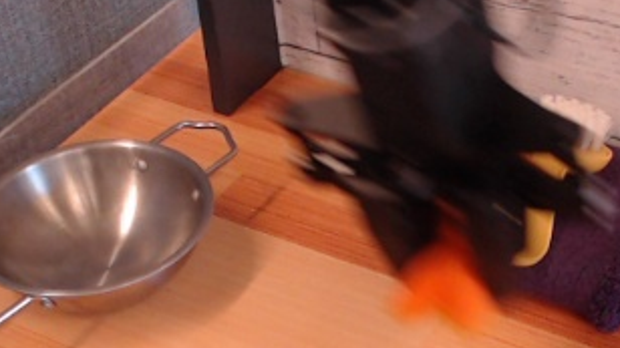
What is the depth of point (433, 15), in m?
0.313
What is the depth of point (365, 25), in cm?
31.6
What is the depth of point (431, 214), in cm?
39.9
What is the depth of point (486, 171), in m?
0.365
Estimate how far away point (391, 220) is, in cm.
37.7
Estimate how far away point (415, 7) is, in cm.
30.8
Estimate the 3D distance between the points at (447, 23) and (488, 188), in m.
0.057
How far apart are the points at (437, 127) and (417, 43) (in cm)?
3.3
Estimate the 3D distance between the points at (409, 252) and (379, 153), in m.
0.036
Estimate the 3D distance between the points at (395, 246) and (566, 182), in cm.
6.4
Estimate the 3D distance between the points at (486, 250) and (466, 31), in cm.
6.8
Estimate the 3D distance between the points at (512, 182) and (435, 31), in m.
0.058
